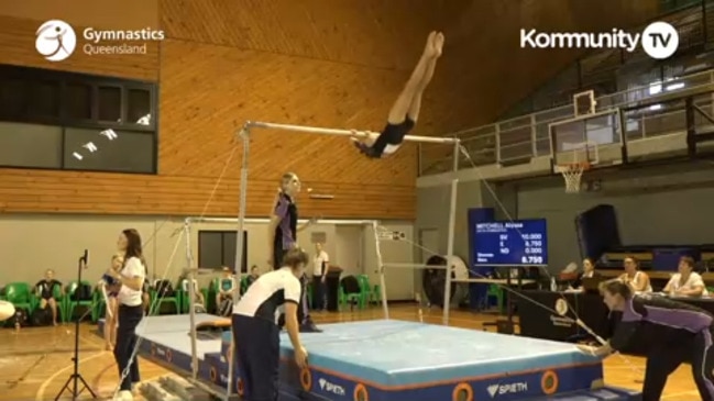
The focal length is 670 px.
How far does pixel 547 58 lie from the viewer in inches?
721

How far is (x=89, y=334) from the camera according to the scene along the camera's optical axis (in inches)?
467

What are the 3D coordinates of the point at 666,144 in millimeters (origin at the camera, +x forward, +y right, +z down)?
(11234, 5211, -946)

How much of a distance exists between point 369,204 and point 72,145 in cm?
718

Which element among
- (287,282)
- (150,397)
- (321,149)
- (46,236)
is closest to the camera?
(287,282)

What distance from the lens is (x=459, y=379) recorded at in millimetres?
4637

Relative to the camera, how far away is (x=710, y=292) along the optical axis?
9.38 metres

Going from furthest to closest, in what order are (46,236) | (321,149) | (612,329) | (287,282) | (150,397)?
(321,149), (46,236), (612,329), (150,397), (287,282)

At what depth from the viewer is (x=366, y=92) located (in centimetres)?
1728

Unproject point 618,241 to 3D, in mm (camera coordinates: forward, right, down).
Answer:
(13750, 5402, 840)

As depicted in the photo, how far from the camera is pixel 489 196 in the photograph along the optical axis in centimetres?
1592

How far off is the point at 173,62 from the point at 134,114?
1.49 m

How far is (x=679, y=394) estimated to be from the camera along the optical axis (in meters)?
6.51

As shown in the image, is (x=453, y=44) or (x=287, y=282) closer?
(x=287, y=282)

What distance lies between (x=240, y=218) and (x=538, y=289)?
23.9ft

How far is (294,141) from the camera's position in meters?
16.3

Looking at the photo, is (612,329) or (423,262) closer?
(612,329)

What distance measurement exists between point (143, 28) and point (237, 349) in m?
11.4

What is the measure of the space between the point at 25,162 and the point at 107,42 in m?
3.07

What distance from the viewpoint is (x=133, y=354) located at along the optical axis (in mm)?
5828

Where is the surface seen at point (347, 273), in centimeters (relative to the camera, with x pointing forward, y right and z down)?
(1772, -26, 193)

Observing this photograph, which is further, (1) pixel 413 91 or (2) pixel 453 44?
(2) pixel 453 44

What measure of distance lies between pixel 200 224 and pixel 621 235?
357 inches
